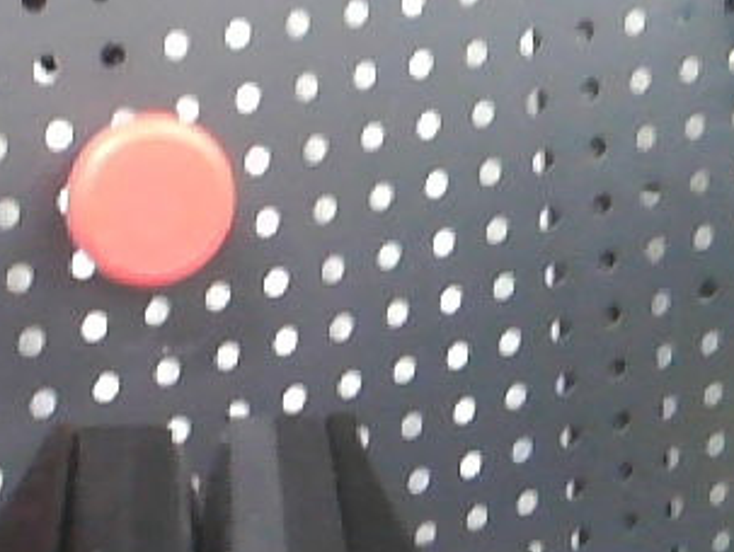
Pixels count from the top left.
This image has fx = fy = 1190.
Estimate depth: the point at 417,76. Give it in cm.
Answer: About 30.4 cm.
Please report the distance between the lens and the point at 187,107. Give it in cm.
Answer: About 28.1 cm.
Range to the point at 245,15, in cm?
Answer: About 28.2 cm.
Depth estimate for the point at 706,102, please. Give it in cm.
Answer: About 34.4 cm.
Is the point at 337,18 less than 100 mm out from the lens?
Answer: No.
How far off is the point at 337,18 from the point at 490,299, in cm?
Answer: About 8.6 cm.
